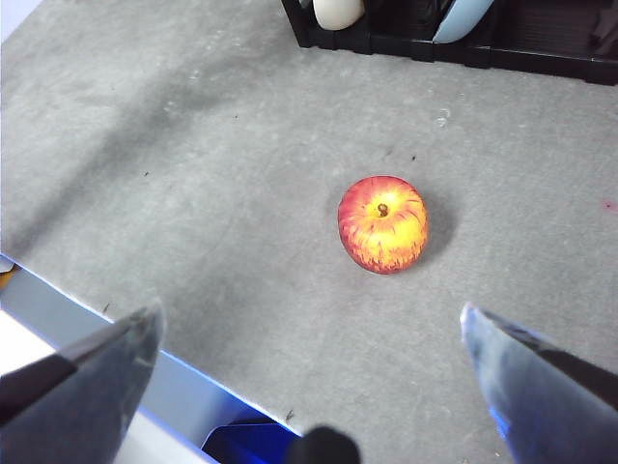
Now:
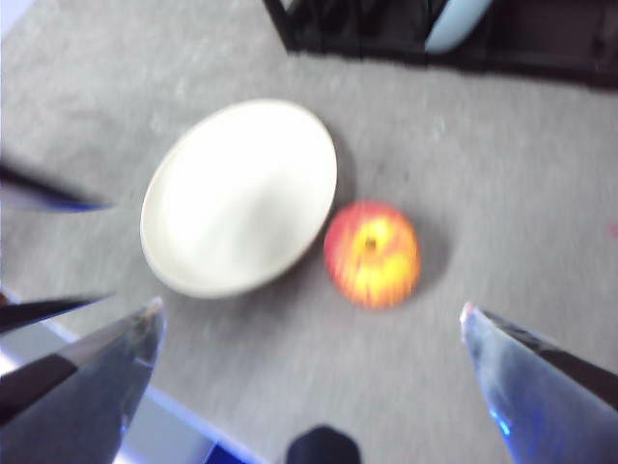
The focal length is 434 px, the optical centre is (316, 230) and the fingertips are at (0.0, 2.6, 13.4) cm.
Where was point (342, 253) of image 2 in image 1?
[355, 218]
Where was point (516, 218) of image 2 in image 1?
[516, 195]
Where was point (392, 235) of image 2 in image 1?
[403, 202]
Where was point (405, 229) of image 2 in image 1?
[415, 198]
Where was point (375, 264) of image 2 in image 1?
[386, 229]
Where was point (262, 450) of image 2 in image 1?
[274, 406]
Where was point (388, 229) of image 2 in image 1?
[399, 197]
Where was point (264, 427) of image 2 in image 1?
[276, 385]
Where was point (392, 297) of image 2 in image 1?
[401, 260]
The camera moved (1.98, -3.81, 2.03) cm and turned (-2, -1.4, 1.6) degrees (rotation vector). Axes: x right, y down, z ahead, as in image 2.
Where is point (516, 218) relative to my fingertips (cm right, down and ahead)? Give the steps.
Same point in image 1: (516, 195)
Lens distortion: small
With the camera's turn undone = (516, 195) rotated by (2, 1.4, -1.6) degrees = (528, 173)
Shift in y = 173 - 218 = -45 px
Pixels from centre = 173 - 230 = -57 px
Depth = (focal length * move down - pixels from centre * move ahead) / shift = (434 * (-3.81) - (-57) * 2.03) / (-45) = (-1653.54 - (-115.71)) / (-45) = -1537.83 / (-45) = 34.2 cm
Right of the camera ≈ 15.6 cm
Down from the camera ≈ -0.9 cm
From the fingertips = (right, down, depth) - fingertips = (15.6, -0.9, 34.2) - (0.0, 2.6, 13.4) = (15.6, -3.5, 20.8) cm
Between the fingers? no
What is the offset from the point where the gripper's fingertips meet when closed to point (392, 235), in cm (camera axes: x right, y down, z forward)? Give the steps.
Same point in image 1: (403, 202)
Lens distortion: small
With the camera's turn undone = (403, 202) rotated by (2, 1.4, -1.6) degrees = (413, 184)
Shift in y = 184 - 235 = -51 px
Pixels from centre = 184 - 230 = -46 px
Depth = (focal length * move down - pixels from centre * move ahead) / shift = (434 * (-3.81) - (-46) * 2.03) / (-51) = (-1653.54 - (-93.38)) / (-51) = -1560.16 / (-51) = 30.6 cm
Right of the camera = (x - centre x) * depth / focal length = (392 - 316) * 30.6 / 434 = 5.4 cm
Down from the camera = (y - centre y) * depth / focal length = (235 - 230) * 30.6 / 434 = 0.4 cm
From the fingertips = (right, down, depth) - fingertips = (5.4, 0.4, 30.6) - (0.0, 2.6, 13.4) = (5.4, -2.2, 17.2) cm
Between the fingers? no
